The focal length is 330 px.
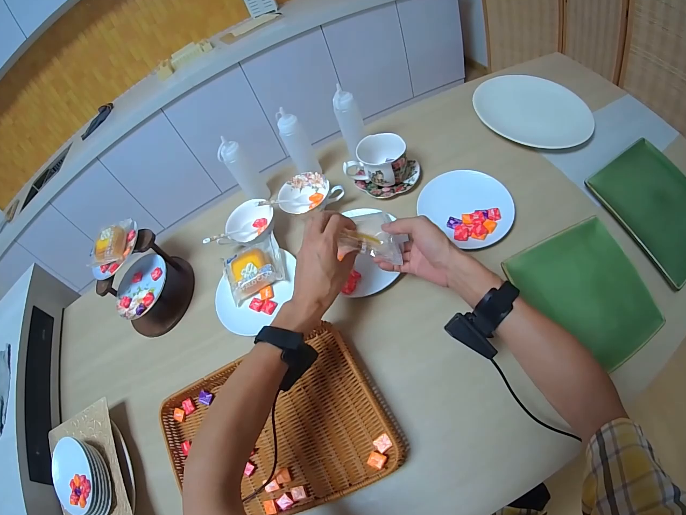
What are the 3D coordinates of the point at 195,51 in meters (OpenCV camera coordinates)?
(-0.807, -1.122, 1.422)

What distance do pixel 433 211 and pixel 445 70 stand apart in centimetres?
168.6

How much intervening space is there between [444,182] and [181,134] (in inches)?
58.42

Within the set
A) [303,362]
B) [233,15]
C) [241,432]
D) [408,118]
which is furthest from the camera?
[233,15]

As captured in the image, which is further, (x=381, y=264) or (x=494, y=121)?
(x=494, y=121)

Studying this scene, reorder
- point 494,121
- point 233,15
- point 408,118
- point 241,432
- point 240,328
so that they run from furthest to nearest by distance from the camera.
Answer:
point 233,15 > point 408,118 > point 494,121 > point 240,328 > point 241,432

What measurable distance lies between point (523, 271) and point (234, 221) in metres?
0.53

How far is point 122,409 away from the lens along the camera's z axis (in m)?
0.59

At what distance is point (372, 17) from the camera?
56.61 inches

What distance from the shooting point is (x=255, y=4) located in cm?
149.9

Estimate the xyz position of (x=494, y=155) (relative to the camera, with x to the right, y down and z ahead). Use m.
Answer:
(0.316, -0.209, 0.614)

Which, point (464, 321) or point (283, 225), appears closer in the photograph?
point (464, 321)

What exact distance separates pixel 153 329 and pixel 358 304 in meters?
0.44

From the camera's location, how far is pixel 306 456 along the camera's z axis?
0.41 m

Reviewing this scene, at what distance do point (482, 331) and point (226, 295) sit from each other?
0.43m

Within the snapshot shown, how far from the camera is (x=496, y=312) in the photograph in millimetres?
343

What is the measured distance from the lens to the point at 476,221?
0.53 m

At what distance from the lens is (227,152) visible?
59.7 centimetres

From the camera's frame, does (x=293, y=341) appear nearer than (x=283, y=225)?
Yes

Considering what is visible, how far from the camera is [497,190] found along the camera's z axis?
0.54 metres

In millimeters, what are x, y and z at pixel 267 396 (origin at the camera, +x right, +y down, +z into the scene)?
(-82, 152, 333)

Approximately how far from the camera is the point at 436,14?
148.9cm

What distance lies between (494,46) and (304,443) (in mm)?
2148
